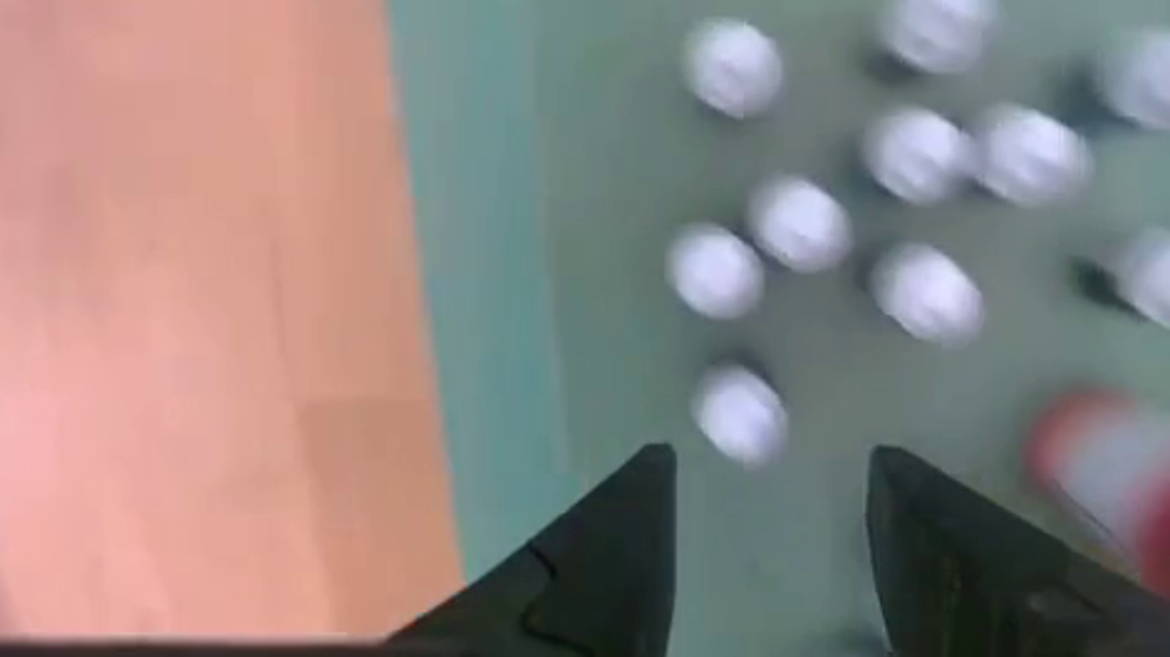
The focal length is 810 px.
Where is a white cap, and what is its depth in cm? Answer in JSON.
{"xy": [730, 58], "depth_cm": 15.6}
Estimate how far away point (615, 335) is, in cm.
20.9
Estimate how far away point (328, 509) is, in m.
0.22
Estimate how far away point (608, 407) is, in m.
0.21
